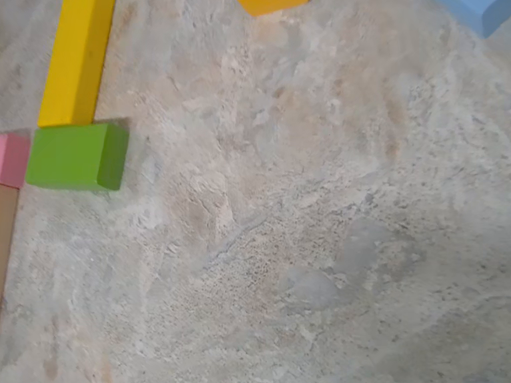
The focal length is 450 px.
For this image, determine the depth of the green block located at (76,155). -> Depth: 23.0 cm.
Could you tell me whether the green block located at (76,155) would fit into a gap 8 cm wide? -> yes
